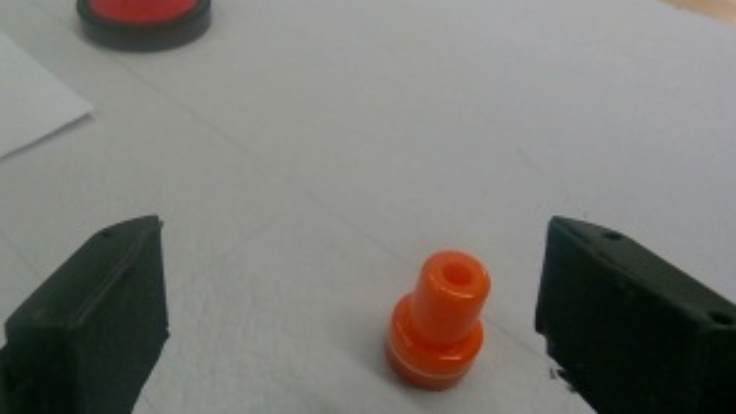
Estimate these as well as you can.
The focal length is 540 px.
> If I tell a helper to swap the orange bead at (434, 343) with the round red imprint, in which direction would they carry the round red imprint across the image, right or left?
right
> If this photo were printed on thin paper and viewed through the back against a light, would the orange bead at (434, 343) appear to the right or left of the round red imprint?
left
